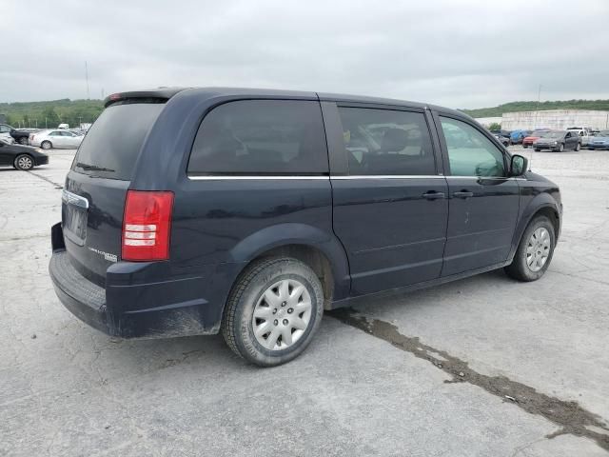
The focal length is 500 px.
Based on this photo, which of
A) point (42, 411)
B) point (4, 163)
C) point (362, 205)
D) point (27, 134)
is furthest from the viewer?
point (27, 134)

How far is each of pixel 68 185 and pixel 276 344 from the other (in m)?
1.84

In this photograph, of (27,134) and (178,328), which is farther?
(27,134)

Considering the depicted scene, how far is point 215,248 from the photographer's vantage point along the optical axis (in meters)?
2.89

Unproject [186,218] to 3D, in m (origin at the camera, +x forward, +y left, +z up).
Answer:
(2.77, 0.65, 0.06)

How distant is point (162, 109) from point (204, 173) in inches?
18.6

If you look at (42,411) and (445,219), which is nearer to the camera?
(42,411)

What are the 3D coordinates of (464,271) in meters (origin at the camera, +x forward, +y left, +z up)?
(4.48, -1.45, -0.39)

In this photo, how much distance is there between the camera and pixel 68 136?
3278 cm

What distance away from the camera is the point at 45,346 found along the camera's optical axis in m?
3.57

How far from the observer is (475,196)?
4336mm

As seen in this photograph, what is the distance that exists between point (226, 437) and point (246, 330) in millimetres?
719

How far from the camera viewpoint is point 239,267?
117 inches

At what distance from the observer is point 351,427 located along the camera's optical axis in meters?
2.62

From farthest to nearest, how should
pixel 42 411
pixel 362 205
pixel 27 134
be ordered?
pixel 27 134 > pixel 362 205 > pixel 42 411

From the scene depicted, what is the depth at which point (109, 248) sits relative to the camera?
9.32ft

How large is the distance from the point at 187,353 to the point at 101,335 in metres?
0.76

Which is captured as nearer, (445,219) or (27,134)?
(445,219)

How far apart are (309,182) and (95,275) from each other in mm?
1453

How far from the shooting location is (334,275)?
3.49 meters

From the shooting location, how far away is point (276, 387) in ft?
9.93

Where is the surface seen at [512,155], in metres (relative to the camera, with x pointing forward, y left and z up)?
(4.84, -2.02, 0.71)

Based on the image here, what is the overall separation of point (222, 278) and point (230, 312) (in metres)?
0.27
